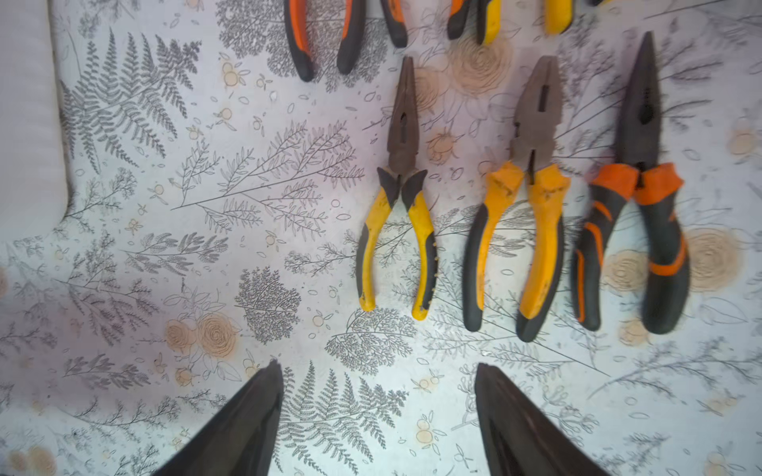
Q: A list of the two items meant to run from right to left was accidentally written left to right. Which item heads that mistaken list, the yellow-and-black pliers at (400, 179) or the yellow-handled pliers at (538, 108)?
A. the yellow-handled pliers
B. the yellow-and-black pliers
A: B
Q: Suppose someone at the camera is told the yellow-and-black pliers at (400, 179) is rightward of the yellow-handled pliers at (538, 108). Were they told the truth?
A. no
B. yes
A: A
